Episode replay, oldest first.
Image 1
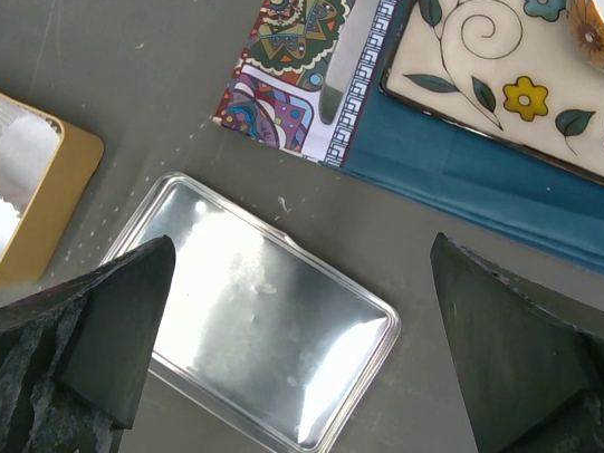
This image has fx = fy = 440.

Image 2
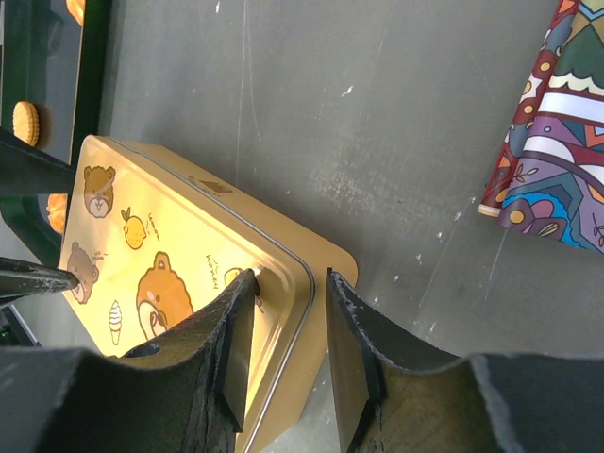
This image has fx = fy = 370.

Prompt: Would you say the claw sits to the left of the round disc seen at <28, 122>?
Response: No

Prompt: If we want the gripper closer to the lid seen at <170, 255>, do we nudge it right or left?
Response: Left

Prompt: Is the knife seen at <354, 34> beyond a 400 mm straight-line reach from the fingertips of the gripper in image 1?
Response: No

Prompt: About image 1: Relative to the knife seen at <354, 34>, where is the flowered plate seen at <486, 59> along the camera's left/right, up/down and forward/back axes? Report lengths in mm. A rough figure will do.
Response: Right 93 mm; down 22 mm; back 11 mm

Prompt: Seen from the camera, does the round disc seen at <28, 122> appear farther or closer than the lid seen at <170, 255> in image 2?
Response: Farther

